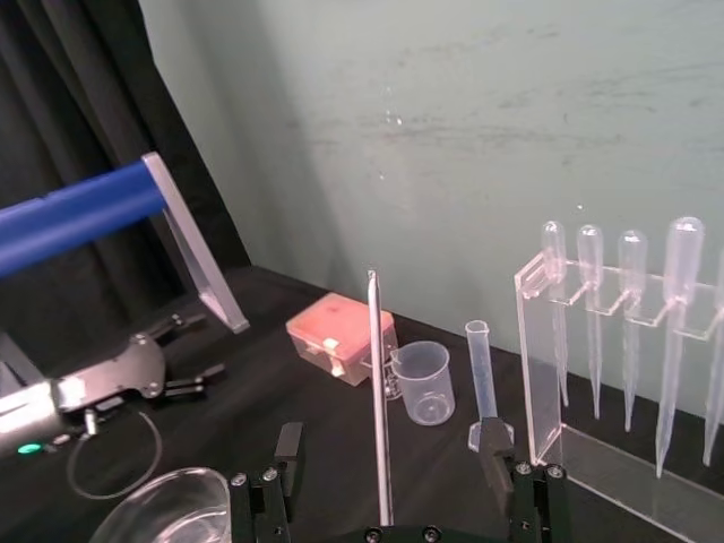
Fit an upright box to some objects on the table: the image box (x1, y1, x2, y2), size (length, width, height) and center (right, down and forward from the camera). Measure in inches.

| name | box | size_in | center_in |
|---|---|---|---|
| clear plastic beaker | [391, 341, 455, 425] | [2.2, 2.2, 2.7] | [2.6, 4.5, 17.6] |

